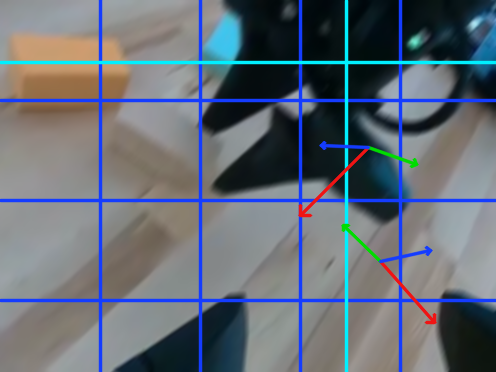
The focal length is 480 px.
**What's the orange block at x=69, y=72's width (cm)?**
About 4.2 centimeters, judging by the image.

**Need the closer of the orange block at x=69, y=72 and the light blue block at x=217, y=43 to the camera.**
The orange block.

